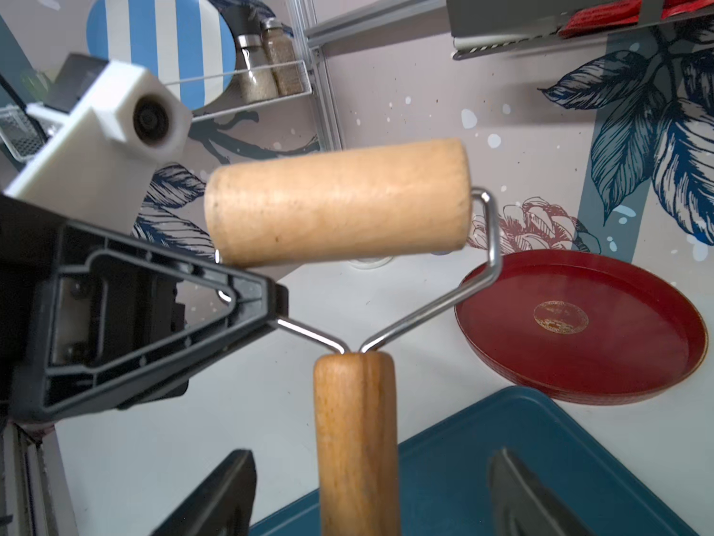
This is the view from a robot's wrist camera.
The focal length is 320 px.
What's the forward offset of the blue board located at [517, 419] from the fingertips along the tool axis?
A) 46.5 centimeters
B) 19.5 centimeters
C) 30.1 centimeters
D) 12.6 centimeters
B)
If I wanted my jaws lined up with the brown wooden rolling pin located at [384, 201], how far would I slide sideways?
right: 0.3 centimeters
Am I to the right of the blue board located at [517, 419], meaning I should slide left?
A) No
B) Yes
A)
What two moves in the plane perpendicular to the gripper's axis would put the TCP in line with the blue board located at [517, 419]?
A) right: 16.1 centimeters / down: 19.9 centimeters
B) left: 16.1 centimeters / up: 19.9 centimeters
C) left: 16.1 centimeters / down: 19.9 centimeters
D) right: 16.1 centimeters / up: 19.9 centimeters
A)
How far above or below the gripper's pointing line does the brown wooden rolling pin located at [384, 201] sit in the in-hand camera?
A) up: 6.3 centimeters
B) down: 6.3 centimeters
A)
